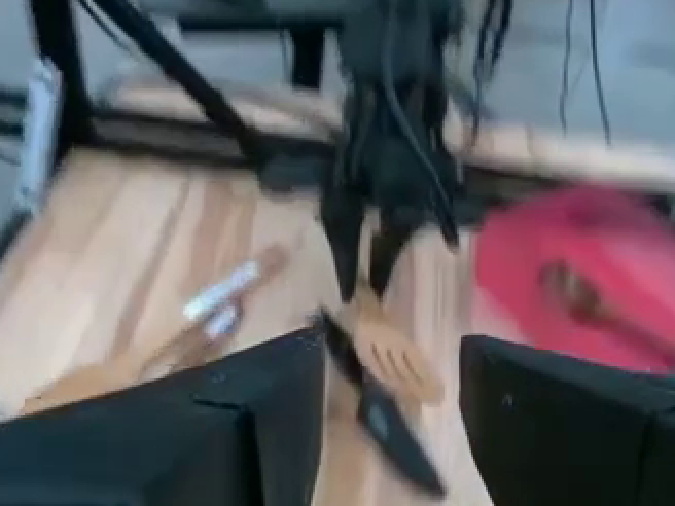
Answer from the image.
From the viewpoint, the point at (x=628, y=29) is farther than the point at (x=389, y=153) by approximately 2.676 metres.
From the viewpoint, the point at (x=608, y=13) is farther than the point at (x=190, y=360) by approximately 2.694 metres.
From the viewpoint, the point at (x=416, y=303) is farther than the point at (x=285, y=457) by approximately 0.577 metres.
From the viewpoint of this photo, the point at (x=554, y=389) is 0.078 metres away.
